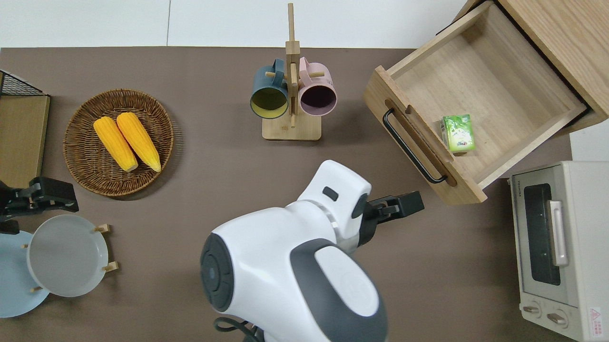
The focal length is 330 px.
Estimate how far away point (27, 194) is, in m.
0.427
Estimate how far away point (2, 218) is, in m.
0.443
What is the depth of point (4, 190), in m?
0.405
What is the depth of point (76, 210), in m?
0.516
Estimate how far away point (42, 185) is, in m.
0.430
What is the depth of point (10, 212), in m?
0.428
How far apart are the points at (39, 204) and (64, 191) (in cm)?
3.3
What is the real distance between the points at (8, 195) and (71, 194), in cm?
7.4
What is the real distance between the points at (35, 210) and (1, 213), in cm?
4.8
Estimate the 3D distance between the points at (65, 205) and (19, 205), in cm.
5.8
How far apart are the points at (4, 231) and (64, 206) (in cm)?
9.8
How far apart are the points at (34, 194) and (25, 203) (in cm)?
1.6
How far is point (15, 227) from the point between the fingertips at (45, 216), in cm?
4.3
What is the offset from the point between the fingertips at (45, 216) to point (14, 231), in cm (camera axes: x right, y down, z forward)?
-3.6, 2.0, -1.5
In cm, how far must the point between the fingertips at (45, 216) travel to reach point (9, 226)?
4.5
